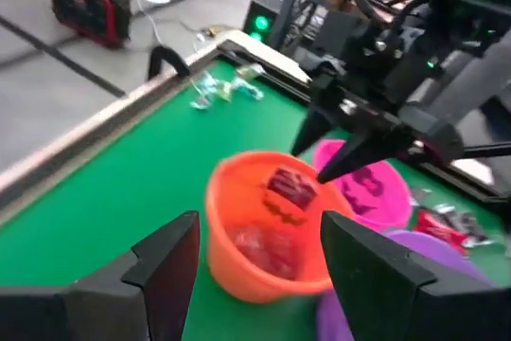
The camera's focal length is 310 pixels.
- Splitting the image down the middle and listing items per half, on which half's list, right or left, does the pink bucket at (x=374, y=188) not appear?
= left
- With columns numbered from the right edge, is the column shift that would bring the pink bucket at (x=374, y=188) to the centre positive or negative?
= positive
